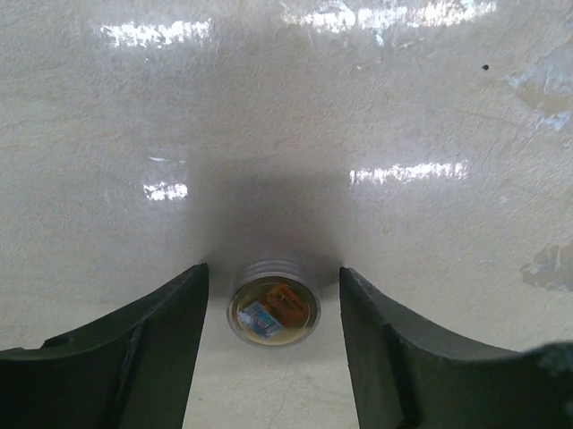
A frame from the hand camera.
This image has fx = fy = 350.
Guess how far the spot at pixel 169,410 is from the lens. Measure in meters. 0.100
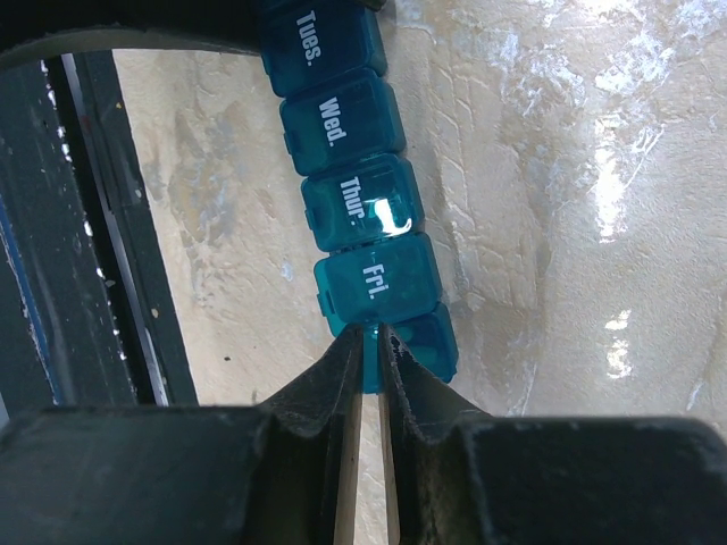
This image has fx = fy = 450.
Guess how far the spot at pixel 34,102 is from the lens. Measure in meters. 0.226
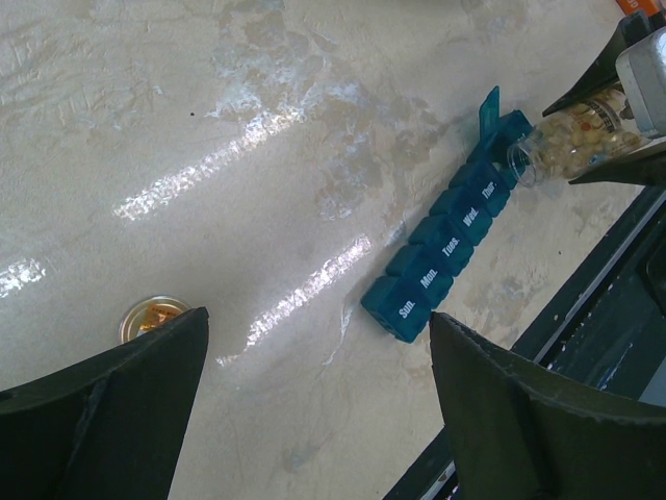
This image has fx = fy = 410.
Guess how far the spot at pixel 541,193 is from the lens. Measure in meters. 0.359
